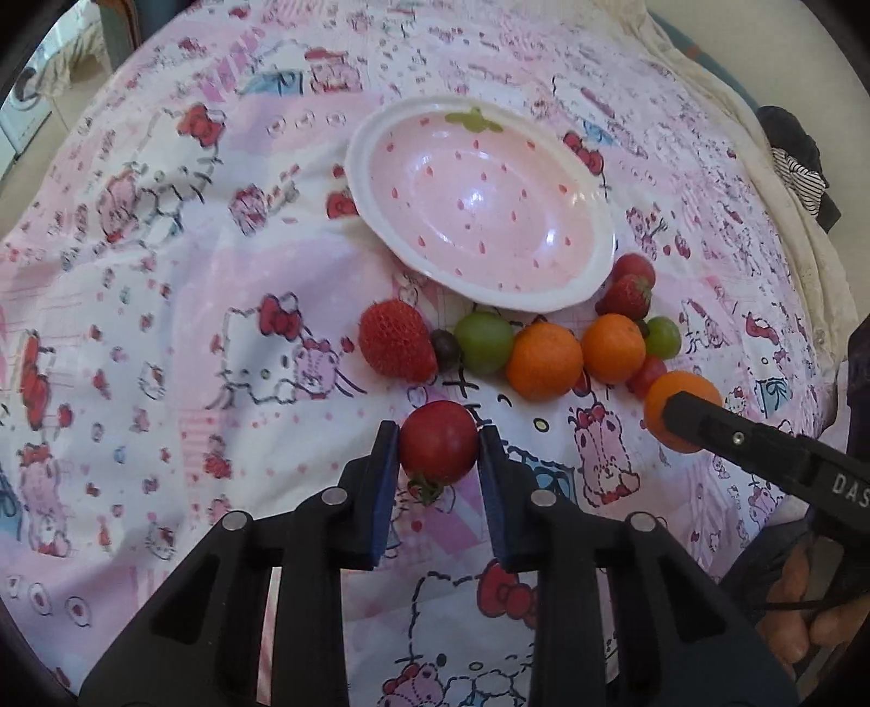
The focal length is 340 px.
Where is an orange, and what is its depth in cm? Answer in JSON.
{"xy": [545, 366], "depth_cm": 16.3}
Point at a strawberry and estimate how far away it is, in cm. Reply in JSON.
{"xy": [626, 298], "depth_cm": 19.3}
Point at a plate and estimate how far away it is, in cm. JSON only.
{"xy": [478, 199], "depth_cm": 22.5}
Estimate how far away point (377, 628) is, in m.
0.104
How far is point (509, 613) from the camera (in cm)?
12.3
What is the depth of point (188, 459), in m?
0.122
